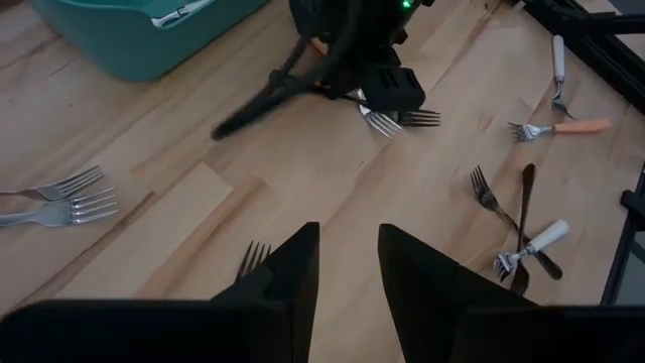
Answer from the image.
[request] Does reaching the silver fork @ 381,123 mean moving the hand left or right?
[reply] Right
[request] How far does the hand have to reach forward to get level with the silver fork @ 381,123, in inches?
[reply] Roughly 11.8 in
